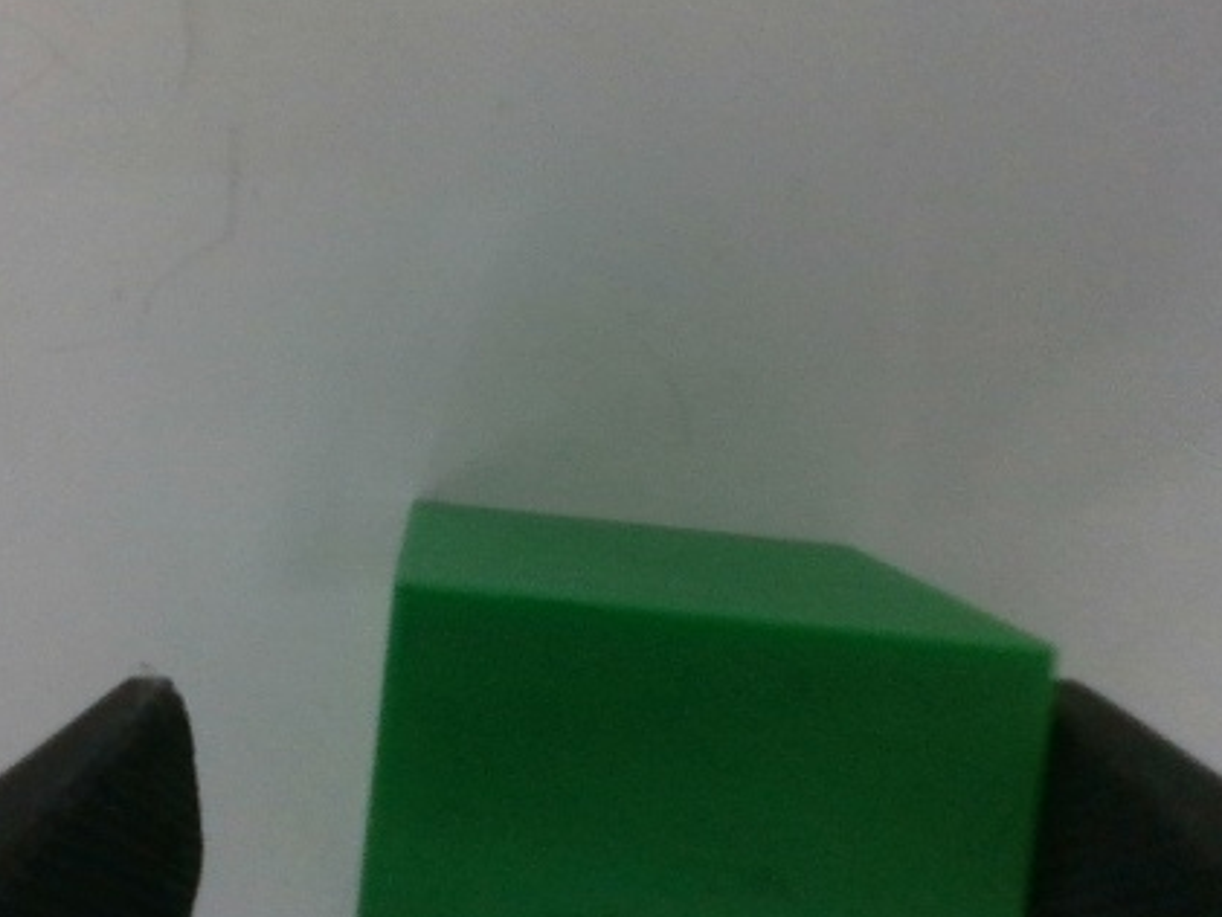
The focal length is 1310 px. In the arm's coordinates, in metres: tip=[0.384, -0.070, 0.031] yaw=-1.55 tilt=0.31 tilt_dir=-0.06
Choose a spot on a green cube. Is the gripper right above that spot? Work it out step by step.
Green cube: pixel (700, 744)
Going straight down, the gripper lands at: (599, 786)
Error right in the picture: about 0.007 m
Error up in the picture: about 0.008 m
Picture right, in the arm's axes = (cos(yaw), sin(yaw)) = (cos(-1.55), sin(-1.55)) = (0.021, -1.000)
Picture up, in the arm's axes = (-sin(yaw), cos(yaw)) = (1.000, 0.021)
Move = error right * picture right + error up * picture up = 0.007 * (0.021, -1.000) + 0.008 * (1.000, 0.021) = (0.008, -0.007) m
New position = tip + move = (0.384, -0.070) + (0.008, -0.007) = (0.392, -0.077) m
Distance to move = sqrt(0.008^2 + (-0.007)^2) = 0.011 m
Lined up (within 0.02 m)? 0.011 < 0.02, so yes
